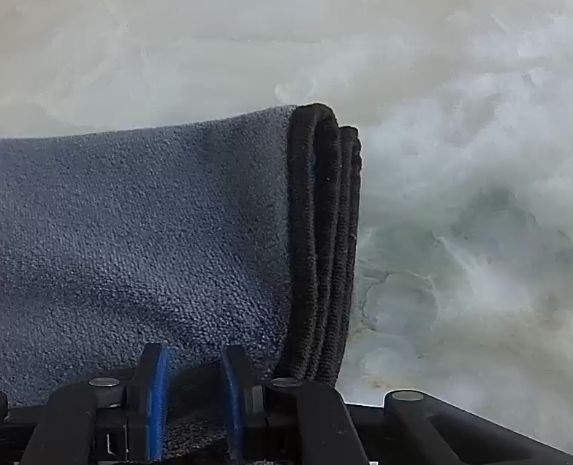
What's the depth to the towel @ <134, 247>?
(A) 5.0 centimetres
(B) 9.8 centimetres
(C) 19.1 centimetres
C
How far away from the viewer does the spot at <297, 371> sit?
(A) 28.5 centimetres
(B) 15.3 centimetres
B
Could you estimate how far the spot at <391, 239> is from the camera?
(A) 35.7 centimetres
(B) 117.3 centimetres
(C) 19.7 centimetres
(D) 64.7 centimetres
C
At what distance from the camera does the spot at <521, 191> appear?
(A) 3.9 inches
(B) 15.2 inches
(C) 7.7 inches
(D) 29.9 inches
C
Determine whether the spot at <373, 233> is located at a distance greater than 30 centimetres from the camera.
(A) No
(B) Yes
A
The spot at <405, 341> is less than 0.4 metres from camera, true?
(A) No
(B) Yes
B
